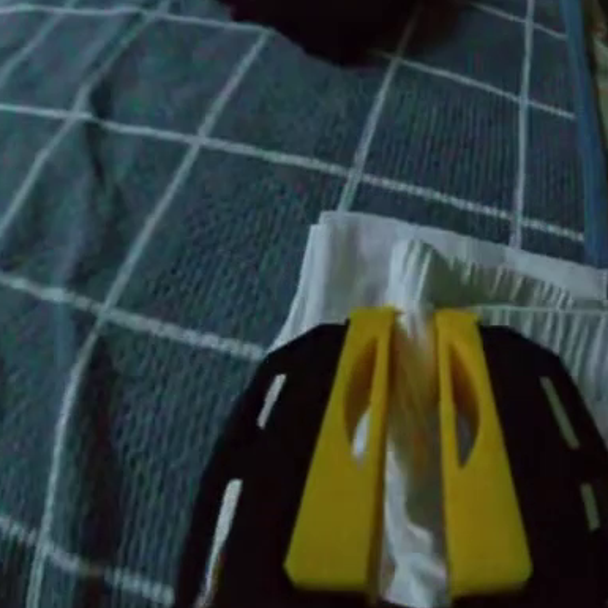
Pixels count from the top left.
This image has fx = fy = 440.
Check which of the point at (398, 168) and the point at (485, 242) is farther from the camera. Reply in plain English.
For the point at (398, 168) versus the point at (485, 242), the deeper object is the point at (398, 168).
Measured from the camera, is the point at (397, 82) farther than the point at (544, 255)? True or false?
true
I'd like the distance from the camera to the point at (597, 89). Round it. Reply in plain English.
The point at (597, 89) has a depth from the camera of 55cm.
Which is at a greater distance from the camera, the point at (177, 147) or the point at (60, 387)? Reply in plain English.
Measured from the camera, the farther of the point at (177, 147) and the point at (60, 387) is the point at (177, 147).
